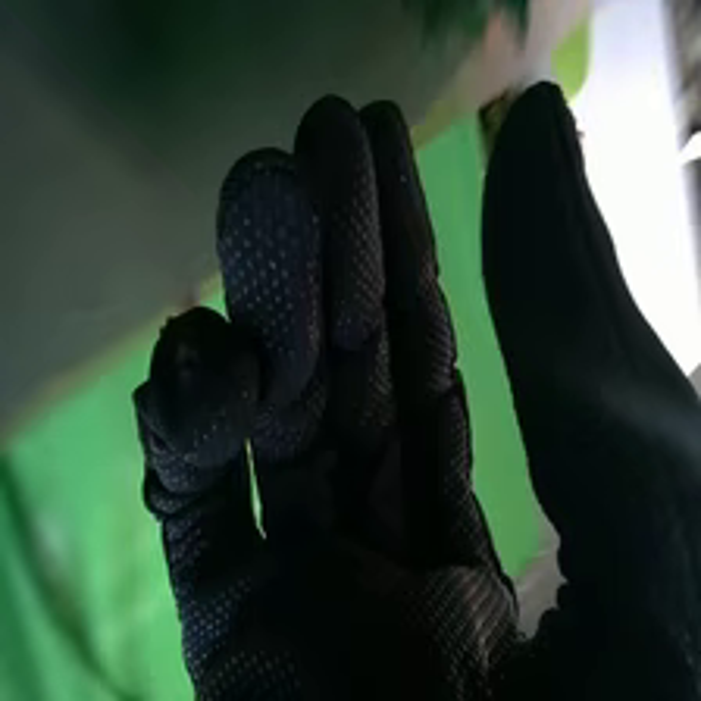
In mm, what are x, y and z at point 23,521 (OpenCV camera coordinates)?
(-1023, 302, 1087)

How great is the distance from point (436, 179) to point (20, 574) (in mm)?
1532

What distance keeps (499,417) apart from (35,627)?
1.634m

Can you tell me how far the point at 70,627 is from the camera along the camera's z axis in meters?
1.117

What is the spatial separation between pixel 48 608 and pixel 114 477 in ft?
0.914

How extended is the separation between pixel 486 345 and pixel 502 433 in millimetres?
217

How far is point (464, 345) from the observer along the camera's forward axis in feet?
4.446

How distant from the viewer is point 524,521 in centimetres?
146.9

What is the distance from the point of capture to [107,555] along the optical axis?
3.799 feet

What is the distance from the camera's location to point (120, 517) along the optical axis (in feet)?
3.840

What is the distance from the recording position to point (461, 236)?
1336 mm

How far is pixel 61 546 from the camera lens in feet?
3.659

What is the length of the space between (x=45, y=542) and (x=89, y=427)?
0.756 ft

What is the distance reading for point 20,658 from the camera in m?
1.073

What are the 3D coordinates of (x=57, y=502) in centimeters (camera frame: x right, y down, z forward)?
(-94.3, 27.6, 111.5)

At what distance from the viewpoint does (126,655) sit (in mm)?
1174

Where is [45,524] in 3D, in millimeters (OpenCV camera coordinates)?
(-972, 312, 1104)
